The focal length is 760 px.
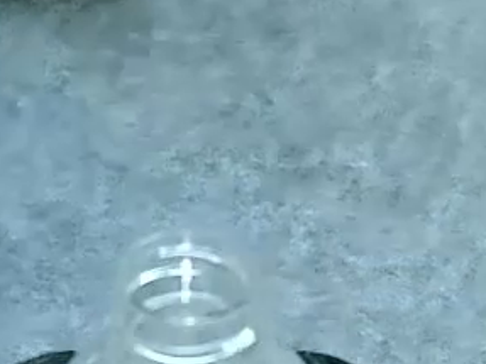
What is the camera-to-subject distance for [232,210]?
8.80 inches

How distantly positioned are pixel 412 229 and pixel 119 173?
89 millimetres

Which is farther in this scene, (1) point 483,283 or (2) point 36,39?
(1) point 483,283

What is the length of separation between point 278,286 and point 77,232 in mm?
62

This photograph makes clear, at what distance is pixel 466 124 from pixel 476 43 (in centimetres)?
2.3

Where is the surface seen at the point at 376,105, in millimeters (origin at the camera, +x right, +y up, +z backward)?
(39, 22, -225)

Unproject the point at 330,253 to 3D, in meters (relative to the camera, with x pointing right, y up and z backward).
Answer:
(0.027, -0.021, -0.230)

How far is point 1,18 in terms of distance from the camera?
20.7 centimetres

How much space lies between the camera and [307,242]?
0.749 feet

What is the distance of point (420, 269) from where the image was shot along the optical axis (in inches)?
9.24

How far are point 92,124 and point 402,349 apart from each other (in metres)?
0.12

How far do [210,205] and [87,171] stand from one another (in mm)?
37

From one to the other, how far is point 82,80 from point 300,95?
0.06 metres

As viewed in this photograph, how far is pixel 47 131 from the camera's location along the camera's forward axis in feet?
0.70

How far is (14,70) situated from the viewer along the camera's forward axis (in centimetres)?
20.9

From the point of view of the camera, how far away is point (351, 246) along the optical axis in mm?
230

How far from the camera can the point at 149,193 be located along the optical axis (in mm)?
219

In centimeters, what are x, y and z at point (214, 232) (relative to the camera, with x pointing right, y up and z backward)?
(-0.8, -1.5, -22.4)

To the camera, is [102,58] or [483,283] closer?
[102,58]

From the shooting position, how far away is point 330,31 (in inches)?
8.66

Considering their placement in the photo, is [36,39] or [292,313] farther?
[292,313]
